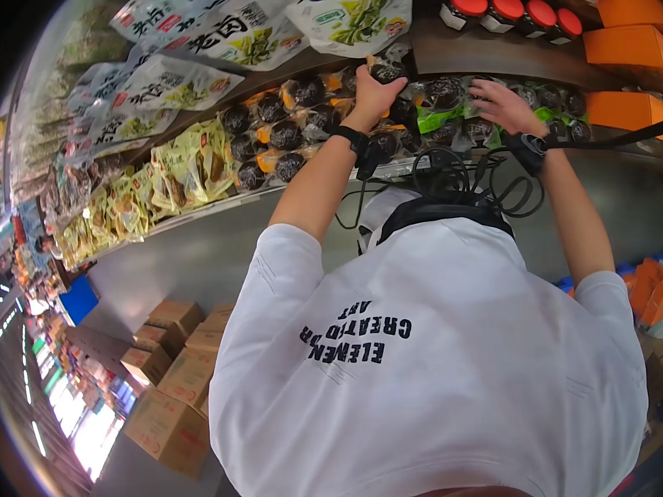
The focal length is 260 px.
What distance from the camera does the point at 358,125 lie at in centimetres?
36.7

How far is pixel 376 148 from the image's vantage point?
415 millimetres

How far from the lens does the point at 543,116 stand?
417 mm

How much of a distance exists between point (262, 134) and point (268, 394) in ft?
1.965

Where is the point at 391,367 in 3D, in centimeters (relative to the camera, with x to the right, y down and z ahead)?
(4.0, 8.4, 16.3)

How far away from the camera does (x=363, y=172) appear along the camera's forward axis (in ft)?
1.349

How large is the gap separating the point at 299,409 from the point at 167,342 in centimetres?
210.4

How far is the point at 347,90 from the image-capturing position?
513mm

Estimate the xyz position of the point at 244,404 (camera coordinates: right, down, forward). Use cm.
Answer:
(-6.7, 11.3, 15.4)

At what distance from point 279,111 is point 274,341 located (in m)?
0.546

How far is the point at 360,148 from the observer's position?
1.249ft

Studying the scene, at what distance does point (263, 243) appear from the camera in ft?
0.981

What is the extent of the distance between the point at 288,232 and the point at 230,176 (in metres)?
0.508

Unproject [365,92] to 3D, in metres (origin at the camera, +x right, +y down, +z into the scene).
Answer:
(0.052, -0.275, 0.386)

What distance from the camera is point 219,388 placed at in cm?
17.3

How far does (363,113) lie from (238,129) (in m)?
0.380

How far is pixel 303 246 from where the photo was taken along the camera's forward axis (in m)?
0.289
